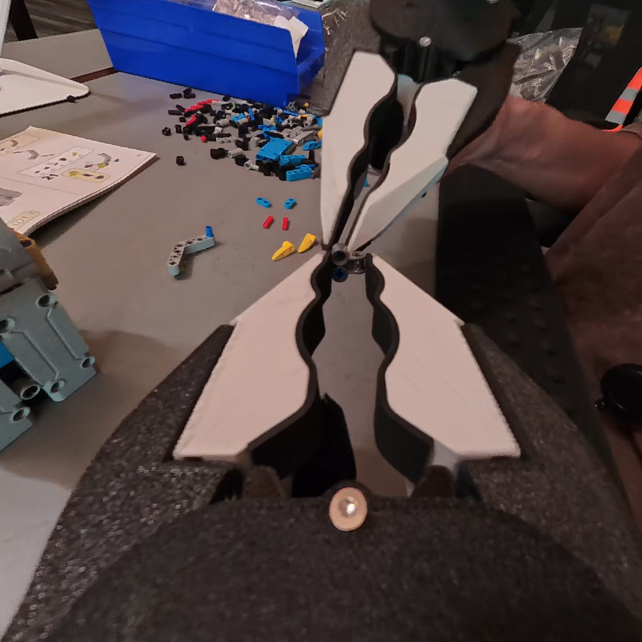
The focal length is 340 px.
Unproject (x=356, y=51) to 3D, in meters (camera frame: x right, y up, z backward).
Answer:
(0.018, 0.136, -0.157)

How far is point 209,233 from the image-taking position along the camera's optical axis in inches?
10.75

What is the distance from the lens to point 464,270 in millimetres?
268

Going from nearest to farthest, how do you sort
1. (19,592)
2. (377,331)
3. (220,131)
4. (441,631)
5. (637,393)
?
(441,631) < (377,331) < (19,592) < (637,393) < (220,131)

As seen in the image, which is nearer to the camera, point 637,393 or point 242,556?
point 242,556

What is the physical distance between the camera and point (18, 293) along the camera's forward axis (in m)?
0.147

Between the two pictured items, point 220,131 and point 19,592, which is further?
point 220,131

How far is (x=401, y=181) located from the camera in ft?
0.469

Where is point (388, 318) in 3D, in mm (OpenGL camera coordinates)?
(21, 1, -99)

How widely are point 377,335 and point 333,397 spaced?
0.103 metres

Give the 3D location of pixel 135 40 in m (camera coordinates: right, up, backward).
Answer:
(-0.257, 0.396, -0.467)

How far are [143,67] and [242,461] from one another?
638 millimetres

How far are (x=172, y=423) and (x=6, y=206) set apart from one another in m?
0.296

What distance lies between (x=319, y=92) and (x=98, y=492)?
67.5cm

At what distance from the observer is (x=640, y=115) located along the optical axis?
8.861 feet

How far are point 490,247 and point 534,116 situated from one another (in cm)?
10.8

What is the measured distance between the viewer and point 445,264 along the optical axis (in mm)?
277

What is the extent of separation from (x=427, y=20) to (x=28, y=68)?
0.573 meters

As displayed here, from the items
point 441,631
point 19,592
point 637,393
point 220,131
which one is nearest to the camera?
point 441,631

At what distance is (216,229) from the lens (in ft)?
0.971

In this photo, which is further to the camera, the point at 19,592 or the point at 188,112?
the point at 188,112

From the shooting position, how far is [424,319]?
9.4cm

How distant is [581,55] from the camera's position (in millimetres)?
942
